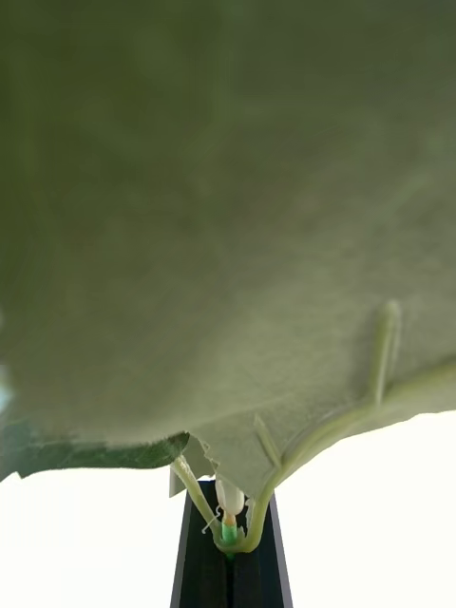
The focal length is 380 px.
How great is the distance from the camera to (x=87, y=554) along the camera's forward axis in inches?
5.58
